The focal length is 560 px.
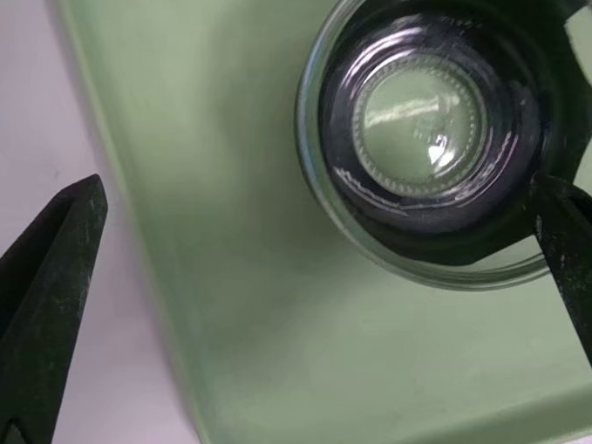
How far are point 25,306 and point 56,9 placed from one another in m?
0.117

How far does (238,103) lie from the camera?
0.167 meters

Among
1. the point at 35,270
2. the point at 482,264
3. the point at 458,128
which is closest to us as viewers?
the point at 35,270

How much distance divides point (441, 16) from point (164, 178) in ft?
0.295

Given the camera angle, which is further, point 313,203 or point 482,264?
point 313,203

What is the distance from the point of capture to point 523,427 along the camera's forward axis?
0.591ft

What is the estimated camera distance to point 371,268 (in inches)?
6.84

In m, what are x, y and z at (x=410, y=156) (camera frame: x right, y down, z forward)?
(0.033, -0.019, 0.164)

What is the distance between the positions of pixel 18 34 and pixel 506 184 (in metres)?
0.148

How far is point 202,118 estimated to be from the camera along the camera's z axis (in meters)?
0.167

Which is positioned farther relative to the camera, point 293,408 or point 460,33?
point 293,408

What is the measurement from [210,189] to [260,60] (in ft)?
0.135

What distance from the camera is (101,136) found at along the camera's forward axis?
6.63 inches

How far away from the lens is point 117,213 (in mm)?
171

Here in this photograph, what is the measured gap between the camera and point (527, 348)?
0.587ft

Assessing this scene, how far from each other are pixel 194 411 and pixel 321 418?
40 mm

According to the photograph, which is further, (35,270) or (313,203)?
(313,203)

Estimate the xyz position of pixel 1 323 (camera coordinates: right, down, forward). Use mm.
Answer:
(-43, 15, 81)

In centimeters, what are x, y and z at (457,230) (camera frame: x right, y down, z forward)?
(4.3, 0.2, 15.1)

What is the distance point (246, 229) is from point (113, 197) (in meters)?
0.042

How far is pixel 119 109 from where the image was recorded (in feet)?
0.543

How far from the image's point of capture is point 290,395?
17.6 cm

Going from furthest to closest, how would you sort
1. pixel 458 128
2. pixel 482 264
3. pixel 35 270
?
pixel 458 128
pixel 482 264
pixel 35 270
